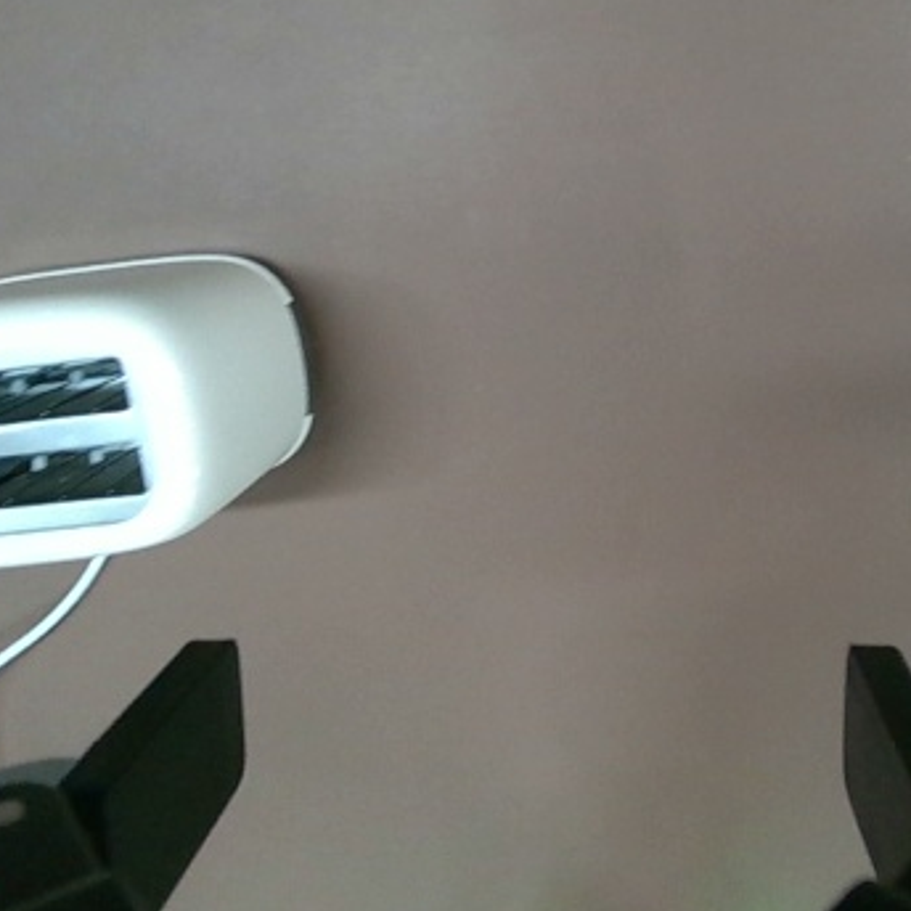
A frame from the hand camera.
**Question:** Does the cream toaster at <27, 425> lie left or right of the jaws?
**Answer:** Left.

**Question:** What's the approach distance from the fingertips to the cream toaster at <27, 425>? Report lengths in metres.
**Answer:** 0.334 m.

